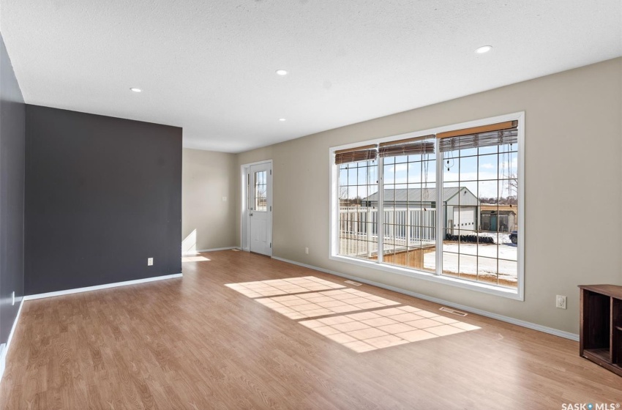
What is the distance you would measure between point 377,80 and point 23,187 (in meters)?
4.50

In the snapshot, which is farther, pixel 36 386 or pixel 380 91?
pixel 380 91

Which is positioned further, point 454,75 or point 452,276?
point 452,276

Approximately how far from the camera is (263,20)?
7.33 feet

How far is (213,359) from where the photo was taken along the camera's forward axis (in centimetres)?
262

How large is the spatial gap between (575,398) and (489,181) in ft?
7.35

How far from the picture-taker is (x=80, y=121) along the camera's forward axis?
14.9 feet

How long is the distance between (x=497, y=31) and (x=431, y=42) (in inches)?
17.9

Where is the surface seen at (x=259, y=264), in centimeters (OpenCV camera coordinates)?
(-105, 121, 644)

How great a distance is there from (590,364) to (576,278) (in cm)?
77

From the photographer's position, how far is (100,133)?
4.72 meters

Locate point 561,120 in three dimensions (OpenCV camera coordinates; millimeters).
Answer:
(2411, -813, 3055)

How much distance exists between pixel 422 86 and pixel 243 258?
5246 millimetres

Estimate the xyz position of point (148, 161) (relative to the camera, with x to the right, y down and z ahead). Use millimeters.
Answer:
(-2638, -705, 5145)

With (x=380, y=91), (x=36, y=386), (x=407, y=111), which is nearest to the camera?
(x=36, y=386)

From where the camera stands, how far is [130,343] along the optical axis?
114 inches

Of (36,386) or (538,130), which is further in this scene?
(538,130)

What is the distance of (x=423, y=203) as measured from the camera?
14.4 feet

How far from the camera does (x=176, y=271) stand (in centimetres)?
547

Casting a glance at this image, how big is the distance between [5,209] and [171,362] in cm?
193

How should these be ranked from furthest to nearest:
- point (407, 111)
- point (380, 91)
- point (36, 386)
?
1. point (407, 111)
2. point (380, 91)
3. point (36, 386)

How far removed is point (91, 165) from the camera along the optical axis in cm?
463

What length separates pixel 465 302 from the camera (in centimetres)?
379
